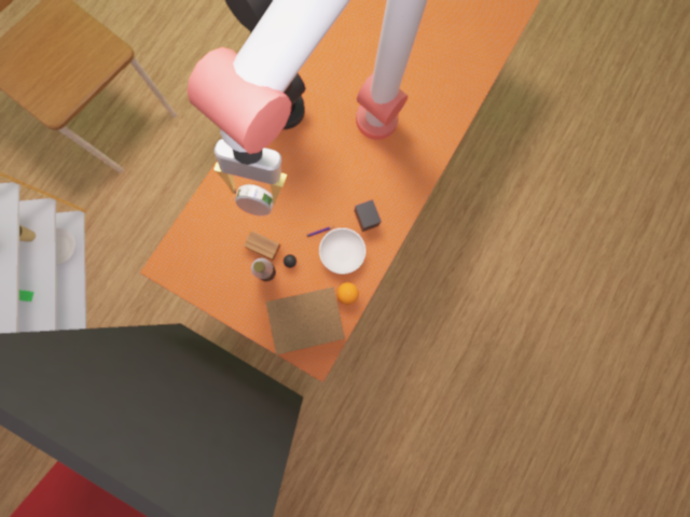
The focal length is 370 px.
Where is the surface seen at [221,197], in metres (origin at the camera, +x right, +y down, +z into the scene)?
(-0.389, -0.192, 1.180)

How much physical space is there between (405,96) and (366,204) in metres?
0.33

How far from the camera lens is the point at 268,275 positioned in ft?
3.45

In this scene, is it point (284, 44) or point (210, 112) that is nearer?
point (284, 44)

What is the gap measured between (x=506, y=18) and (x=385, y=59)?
2.457 ft

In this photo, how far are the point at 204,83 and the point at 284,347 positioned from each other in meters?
0.73

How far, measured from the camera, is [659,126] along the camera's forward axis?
2.03m

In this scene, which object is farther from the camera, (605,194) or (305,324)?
(605,194)

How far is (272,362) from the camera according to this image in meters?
1.74

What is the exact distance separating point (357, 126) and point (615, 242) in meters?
1.55

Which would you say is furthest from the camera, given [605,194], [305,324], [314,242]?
[605,194]

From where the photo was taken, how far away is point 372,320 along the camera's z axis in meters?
1.79

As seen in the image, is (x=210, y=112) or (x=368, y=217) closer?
(x=210, y=112)

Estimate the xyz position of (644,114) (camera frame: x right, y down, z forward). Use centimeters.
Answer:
(163.2, -78.5, 204.0)

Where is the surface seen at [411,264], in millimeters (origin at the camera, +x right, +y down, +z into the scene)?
(327, 29, 1845)

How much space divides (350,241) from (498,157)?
1.21m

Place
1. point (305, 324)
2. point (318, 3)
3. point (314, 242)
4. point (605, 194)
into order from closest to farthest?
point (318, 3), point (305, 324), point (314, 242), point (605, 194)

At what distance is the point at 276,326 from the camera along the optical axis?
1.07m

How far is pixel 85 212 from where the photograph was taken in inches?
70.75

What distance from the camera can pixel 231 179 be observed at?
2.581 feet

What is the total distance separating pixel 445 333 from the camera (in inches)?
70.99

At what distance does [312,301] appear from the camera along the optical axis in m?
1.09

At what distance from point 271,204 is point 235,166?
0.517 feet
